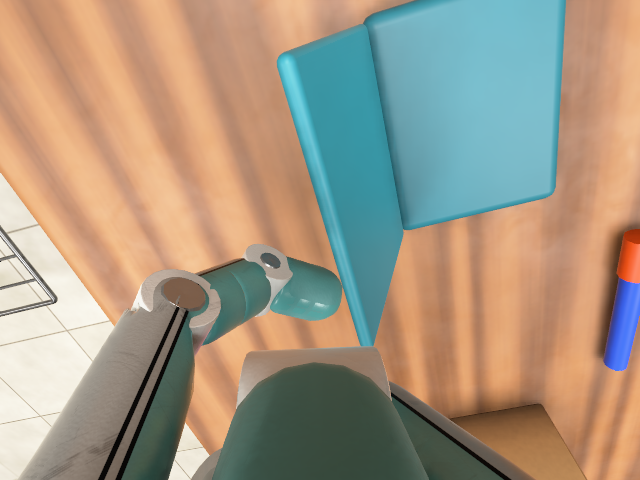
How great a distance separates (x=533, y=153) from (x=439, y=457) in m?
0.230

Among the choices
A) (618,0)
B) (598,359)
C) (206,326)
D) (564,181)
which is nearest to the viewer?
(206,326)

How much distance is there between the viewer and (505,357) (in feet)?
1.151

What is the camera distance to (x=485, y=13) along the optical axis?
195 millimetres

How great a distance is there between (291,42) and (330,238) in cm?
13.9

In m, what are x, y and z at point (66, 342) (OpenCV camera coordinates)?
(-0.936, 0.379, 1.345)

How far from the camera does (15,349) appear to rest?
1360mm

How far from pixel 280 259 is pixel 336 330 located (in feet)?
0.763

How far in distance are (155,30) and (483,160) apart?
0.215 metres

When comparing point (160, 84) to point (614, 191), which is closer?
point (160, 84)

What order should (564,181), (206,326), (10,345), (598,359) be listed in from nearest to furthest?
(206,326) < (564,181) < (598,359) < (10,345)

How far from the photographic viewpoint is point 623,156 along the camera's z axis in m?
0.253

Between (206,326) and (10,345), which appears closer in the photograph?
(206,326)

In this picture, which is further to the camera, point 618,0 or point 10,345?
point 10,345

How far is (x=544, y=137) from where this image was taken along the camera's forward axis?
0.748ft

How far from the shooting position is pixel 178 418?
0.203 feet

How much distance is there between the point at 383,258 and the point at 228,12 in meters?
0.166

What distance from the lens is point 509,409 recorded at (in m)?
0.387

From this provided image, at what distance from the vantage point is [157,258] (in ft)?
0.956

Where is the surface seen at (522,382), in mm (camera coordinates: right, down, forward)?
(205, 144, 369)

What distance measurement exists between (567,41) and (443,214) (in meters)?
0.124

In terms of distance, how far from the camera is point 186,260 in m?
0.293

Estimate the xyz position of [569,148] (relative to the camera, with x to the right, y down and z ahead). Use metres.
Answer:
(0.171, -0.063, 0.250)
